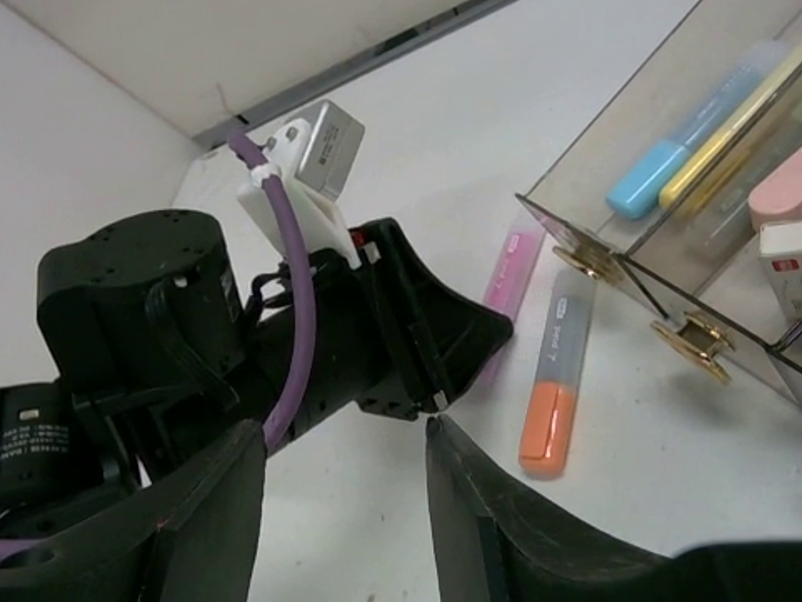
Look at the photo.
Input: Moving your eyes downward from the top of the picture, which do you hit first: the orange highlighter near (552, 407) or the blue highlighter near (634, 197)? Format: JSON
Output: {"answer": "the blue highlighter"}
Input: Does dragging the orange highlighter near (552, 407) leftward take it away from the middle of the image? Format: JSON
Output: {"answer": "no"}
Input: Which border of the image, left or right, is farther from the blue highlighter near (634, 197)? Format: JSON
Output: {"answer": "left"}
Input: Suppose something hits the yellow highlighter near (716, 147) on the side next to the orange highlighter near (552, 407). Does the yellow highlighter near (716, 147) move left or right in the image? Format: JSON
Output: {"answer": "right"}
